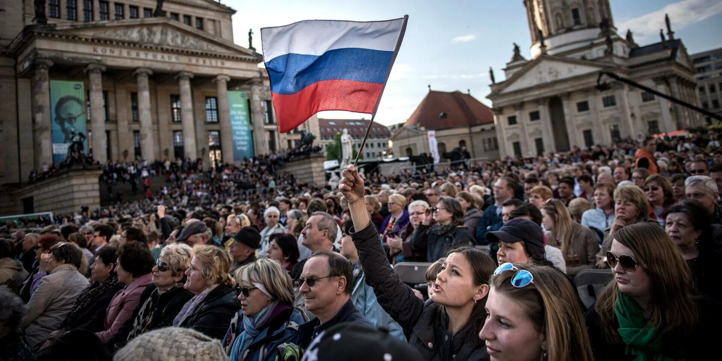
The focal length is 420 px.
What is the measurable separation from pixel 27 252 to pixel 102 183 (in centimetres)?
2375

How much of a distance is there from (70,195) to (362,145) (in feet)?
89.3

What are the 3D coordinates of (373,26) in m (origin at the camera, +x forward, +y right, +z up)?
(3.92, 0.12, 1.43)

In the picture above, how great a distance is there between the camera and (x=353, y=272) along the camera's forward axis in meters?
3.95

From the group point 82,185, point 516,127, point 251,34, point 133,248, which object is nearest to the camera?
point 133,248

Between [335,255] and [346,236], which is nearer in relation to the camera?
[335,255]

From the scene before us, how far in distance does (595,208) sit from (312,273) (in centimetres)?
482

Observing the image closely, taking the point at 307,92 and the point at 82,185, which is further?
the point at 82,185

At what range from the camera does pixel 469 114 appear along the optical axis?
7375cm

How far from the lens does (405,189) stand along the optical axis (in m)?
9.67

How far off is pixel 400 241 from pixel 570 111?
57286mm

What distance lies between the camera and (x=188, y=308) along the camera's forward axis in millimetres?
3996

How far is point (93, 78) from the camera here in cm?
3148

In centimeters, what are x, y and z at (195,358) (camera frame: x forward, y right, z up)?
(174, -68, -73)

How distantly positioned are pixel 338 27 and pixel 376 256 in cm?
229

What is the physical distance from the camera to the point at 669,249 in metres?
2.43

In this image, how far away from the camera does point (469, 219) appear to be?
6648 mm

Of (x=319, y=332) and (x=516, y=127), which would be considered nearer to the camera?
(x=319, y=332)

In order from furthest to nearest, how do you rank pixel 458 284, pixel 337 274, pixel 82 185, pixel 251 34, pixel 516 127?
pixel 516 127
pixel 251 34
pixel 82 185
pixel 337 274
pixel 458 284

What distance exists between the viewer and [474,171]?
75.5 ft

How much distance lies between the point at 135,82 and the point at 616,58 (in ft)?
185

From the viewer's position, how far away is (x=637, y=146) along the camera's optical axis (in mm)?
26469

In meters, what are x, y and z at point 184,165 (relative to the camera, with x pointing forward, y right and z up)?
(33.34, -13.97, 1.20)
